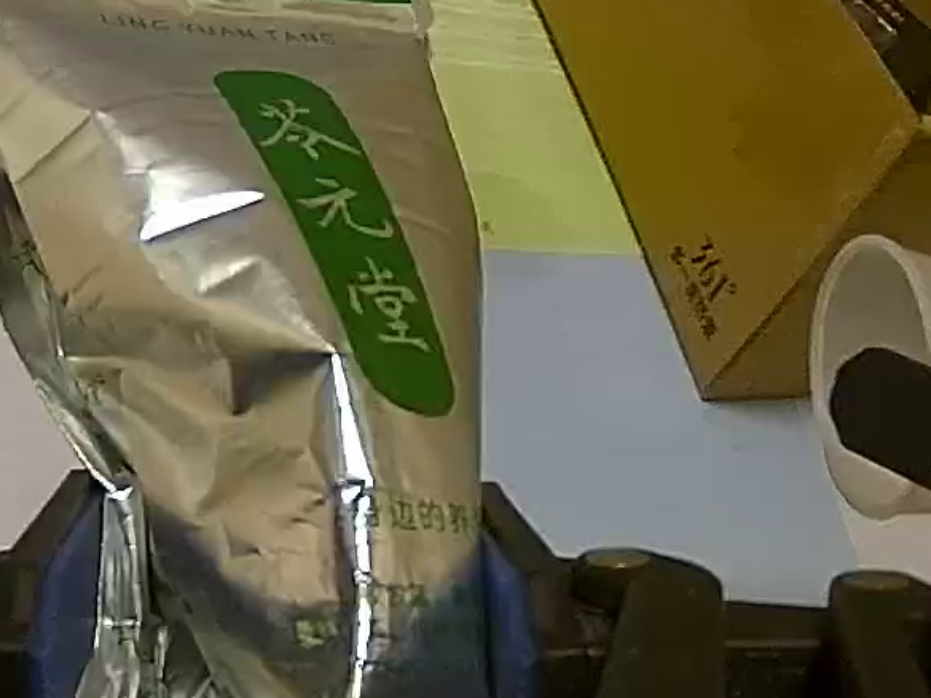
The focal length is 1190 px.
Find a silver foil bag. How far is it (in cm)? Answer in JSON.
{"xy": [220, 201], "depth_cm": 14.5}
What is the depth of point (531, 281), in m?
0.402
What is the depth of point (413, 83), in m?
0.175
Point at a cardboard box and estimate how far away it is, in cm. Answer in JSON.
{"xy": [751, 129], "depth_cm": 36.0}
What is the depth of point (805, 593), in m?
0.340
